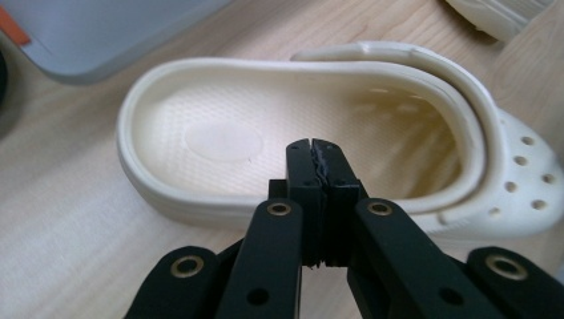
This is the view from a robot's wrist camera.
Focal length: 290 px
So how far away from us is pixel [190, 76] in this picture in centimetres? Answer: 14.2
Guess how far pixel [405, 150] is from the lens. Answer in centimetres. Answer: 19.1
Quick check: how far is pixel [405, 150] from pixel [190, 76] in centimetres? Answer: 14.1
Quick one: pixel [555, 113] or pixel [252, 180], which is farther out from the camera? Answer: pixel [555, 113]
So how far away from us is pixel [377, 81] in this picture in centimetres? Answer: 15.7
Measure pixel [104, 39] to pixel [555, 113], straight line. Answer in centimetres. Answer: 40.5
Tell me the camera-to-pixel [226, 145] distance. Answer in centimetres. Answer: 16.7
